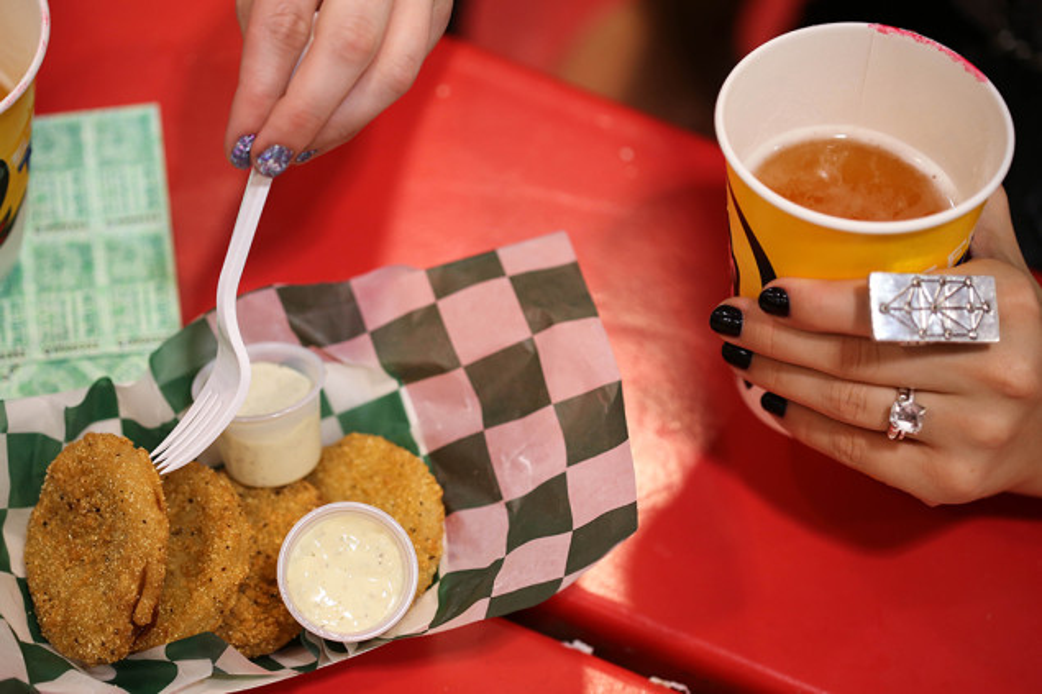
How wide do my fingers need to spread to hold the plastic dipping sauce cup at (274, 417)? Use a full sentence.
The estimated width of the plastic dipping sauce cup at (274, 417) is 47 mm.

Judging from the image, how far is the white paper cup at (854, 105) from the breaded fried food at (97, 548)? Use a full sentence.
The white paper cup at (854, 105) and the breaded fried food at (97, 548) are 296 mm apart.

gripper aperture needed for the white paper cup at (854, 105)? Use a full sentence.
Edge to edge, the white paper cup at (854, 105) spans 92 mm.

What is the length of the breaded fried food at (97, 548) at its widest or tallest, whichever is longer? Use a full sentence.
A ruler laid along the breaded fried food at (97, 548) would read about 77 mm.

